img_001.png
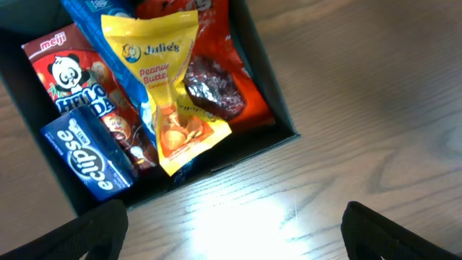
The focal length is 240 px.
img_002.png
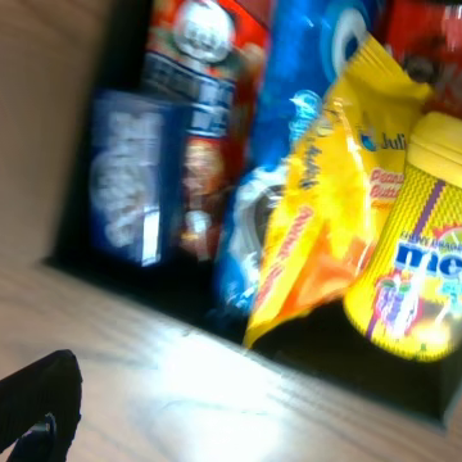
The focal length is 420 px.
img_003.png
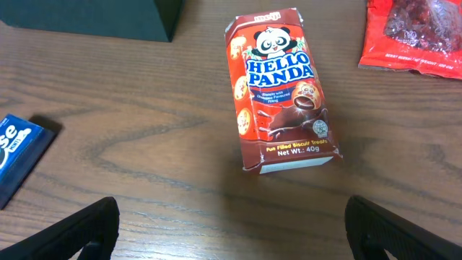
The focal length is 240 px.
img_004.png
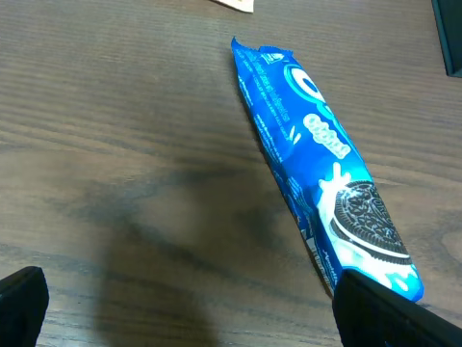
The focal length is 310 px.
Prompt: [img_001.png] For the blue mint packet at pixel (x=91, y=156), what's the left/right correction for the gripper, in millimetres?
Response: 115 mm to the left

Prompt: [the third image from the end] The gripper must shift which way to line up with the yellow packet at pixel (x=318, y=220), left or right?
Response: right

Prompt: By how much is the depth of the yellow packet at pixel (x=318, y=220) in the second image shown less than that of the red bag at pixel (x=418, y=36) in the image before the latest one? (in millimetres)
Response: 56 mm

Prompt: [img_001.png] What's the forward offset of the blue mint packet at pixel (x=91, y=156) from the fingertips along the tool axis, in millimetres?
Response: 90 mm

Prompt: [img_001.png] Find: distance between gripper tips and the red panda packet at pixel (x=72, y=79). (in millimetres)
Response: 183 mm

